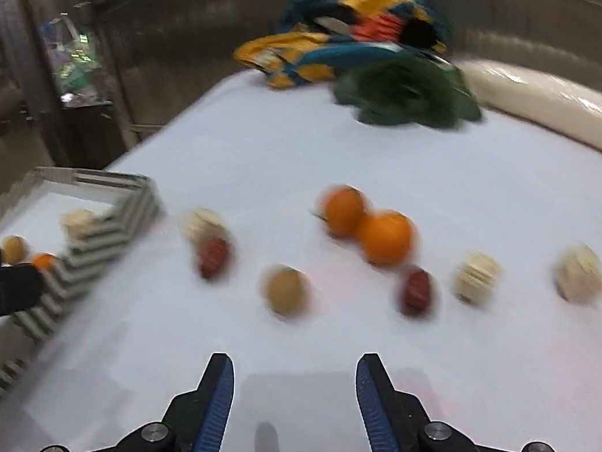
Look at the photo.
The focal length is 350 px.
(1) Can I get the width of the orange near x=386, y=233?
A) 7 cm
B) 13 cm
C) 27 cm
D) 3 cm
Solution: D
(2) Range to the orange near x=386, y=233?
A) 19 cm
B) 6 cm
C) 11 cm
Solution: A
